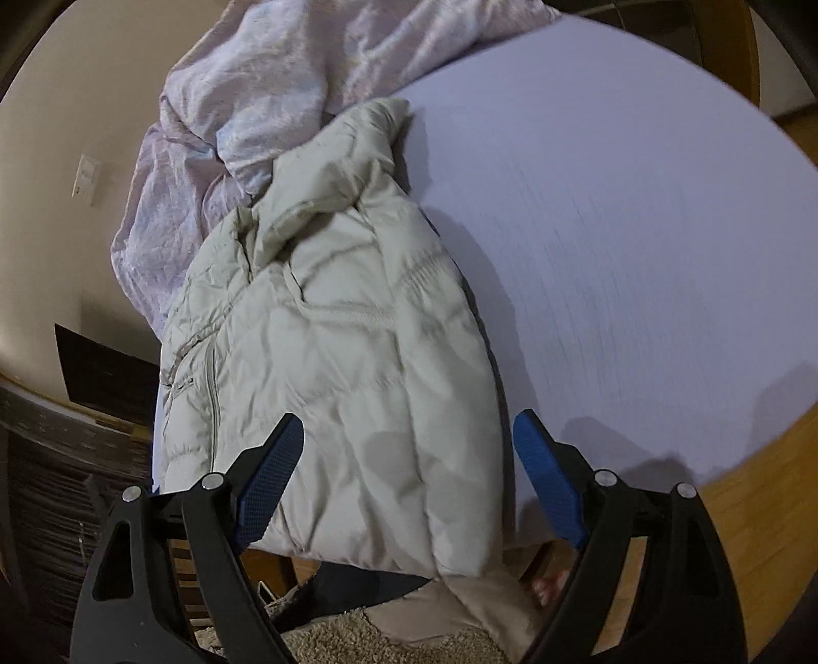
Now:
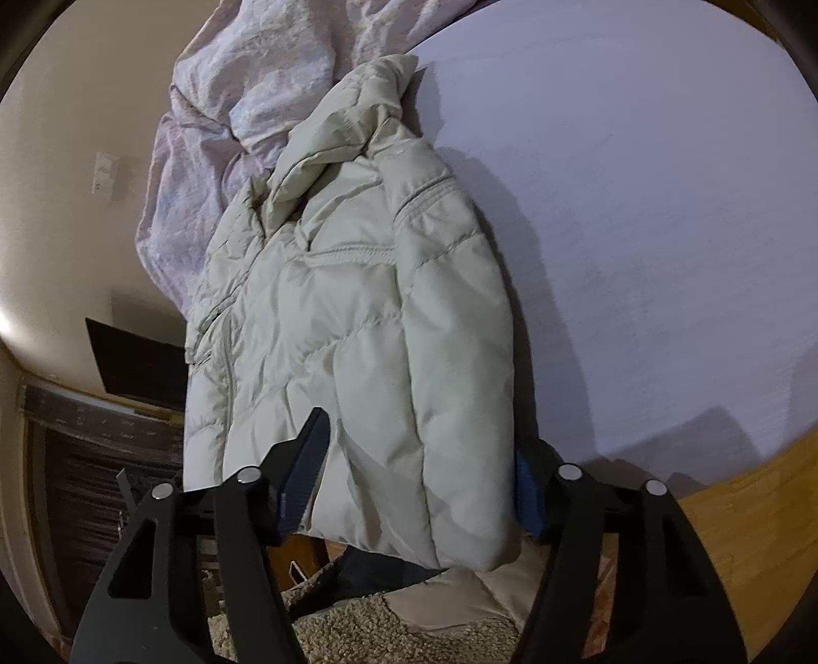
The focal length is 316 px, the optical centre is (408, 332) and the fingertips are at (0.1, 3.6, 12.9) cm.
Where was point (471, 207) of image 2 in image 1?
[460, 283]
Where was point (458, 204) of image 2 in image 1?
[451, 283]
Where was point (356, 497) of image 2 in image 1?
[364, 524]
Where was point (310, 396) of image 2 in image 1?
[316, 439]
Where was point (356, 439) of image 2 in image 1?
[368, 479]
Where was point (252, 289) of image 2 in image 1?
[239, 324]
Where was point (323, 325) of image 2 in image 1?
[327, 378]
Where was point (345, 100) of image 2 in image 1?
[341, 149]
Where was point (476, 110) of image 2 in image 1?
[464, 172]
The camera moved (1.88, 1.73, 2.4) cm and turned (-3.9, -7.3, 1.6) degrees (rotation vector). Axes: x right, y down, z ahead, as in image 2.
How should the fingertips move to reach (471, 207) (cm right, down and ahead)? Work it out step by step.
Same point in image 1: (460, 283)
Lens distortion: too large to triangulate
Estimated depth ~ 12.7 cm
Right of the camera ~ 2.7 cm
Down from the camera ~ -5.4 cm
Offset = (right, down, depth) - fingertips = (2.7, -5.4, 12.7) - (0.1, 3.6, 12.9) = (2.6, -9.0, -0.2) cm
Between the fingers? no
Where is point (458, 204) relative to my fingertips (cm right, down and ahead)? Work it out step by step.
Same point in image 1: (451, 283)
Lens distortion: too large to triangulate
Estimated depth ~ 12.6 cm
Right of the camera ~ 2.1 cm
Down from the camera ~ -5.5 cm
Offset = (right, down, depth) - fingertips = (2.1, -5.5, 12.6) - (0.1, 3.6, 12.9) = (2.0, -9.1, -0.3) cm
Between the fingers? no
